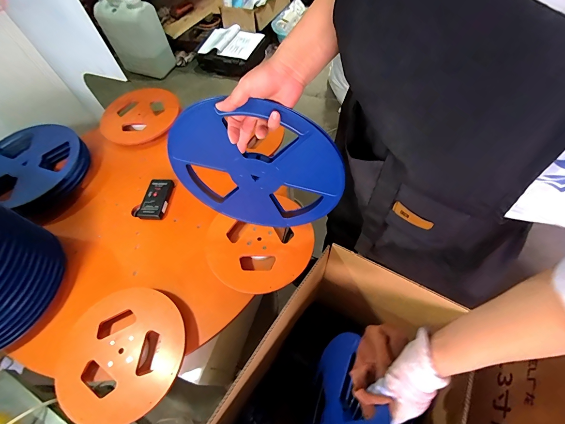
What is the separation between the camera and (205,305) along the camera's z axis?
70.8 cm

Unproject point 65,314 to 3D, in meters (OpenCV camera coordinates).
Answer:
(-0.495, 0.234, 0.678)

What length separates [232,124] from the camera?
456 mm

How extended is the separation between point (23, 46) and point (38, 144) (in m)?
0.327

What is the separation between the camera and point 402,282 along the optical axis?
681 millimetres

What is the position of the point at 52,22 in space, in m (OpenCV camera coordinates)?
(-0.715, -0.591, 0.930)

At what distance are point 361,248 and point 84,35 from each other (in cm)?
119.2

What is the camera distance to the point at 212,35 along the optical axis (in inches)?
69.16

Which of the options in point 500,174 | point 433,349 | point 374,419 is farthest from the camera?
point 374,419

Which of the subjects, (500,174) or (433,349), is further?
(433,349)

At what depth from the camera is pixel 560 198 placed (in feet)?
0.675

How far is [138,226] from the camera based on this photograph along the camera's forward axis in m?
0.827

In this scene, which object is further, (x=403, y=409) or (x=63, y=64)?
(x=63, y=64)

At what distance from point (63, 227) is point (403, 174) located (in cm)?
90.0

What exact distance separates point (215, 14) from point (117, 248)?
163.8cm

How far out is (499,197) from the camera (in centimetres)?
22.8

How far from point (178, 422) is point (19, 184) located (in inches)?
34.84

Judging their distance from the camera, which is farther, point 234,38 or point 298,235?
point 234,38

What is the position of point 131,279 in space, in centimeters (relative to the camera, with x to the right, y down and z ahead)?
(-37.4, 16.8, 73.5)

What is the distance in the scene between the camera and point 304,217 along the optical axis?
2.031 feet

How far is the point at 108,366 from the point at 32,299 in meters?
0.236

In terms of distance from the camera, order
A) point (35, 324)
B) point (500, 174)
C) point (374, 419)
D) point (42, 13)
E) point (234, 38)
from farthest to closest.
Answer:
point (234, 38) > point (42, 13) > point (35, 324) > point (374, 419) > point (500, 174)

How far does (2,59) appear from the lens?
908mm
